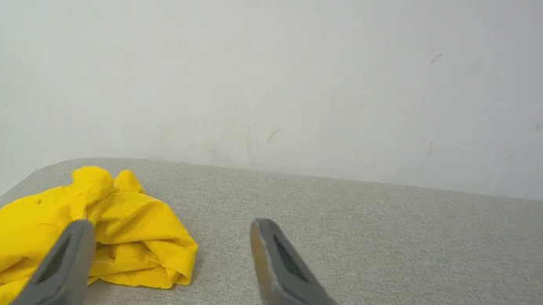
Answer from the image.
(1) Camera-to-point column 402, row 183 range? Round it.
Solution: ~68cm
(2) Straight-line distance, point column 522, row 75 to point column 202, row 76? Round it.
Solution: ~44cm
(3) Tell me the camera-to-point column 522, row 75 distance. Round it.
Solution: ~59cm
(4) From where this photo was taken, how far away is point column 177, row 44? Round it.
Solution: ~60cm
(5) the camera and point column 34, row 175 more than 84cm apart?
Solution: no
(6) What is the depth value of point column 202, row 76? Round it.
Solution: ~62cm
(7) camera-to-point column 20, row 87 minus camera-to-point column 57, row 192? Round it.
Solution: ~32cm
